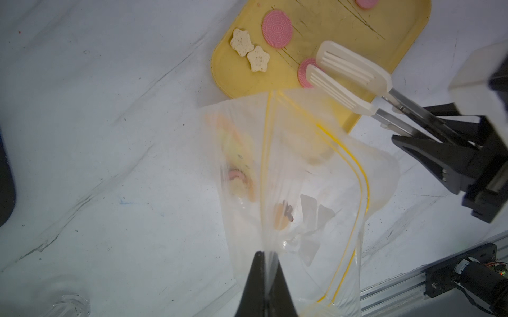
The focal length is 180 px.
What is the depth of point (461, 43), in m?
0.31
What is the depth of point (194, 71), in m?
0.23
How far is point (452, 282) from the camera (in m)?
0.41
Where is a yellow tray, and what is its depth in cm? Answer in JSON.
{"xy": [380, 32], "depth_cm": 27.4}
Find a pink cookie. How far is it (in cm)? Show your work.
Location: (277, 27)
Edges: (262, 31), (292, 26)
Size in pixels = √((292 − 262)² + (31 − 26)²) = 30 px
True size ≈ 4.2 cm
Depth = focal length × true size ÷ size in pixels = 180 × 4.2 ÷ 30 = 25.2 cm
